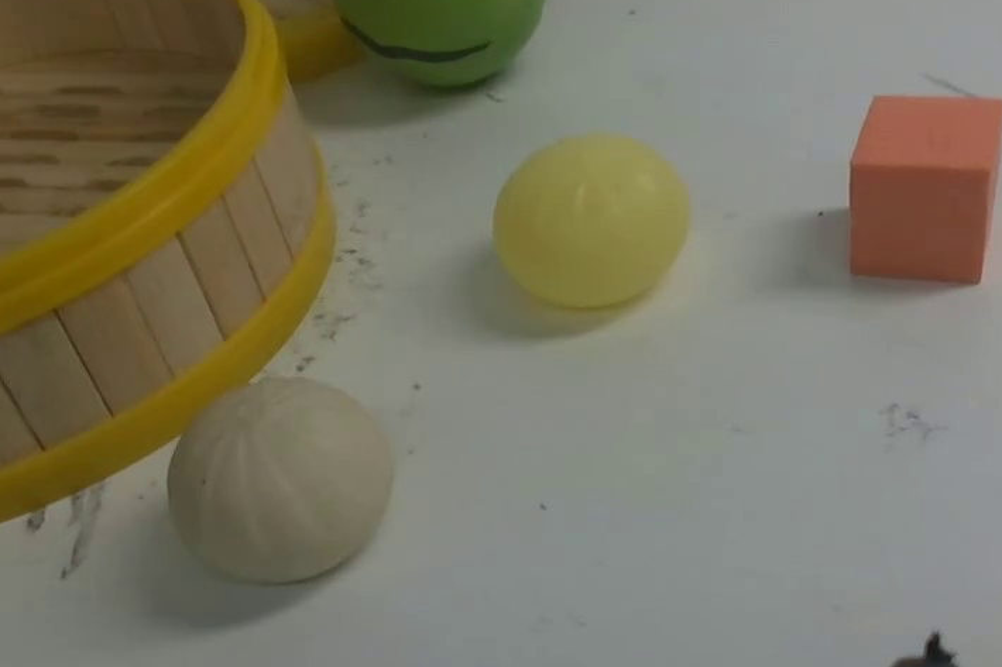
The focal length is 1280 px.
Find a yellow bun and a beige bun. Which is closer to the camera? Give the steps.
Yellow bun: at (593, 217), depth ≈ 34.0 cm
Beige bun: at (281, 475), depth ≈ 29.0 cm
Depths: 29.0 < 34.0
Closer to the camera: beige bun
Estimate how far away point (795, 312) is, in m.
0.346
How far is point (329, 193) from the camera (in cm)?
40.8
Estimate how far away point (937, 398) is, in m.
0.315
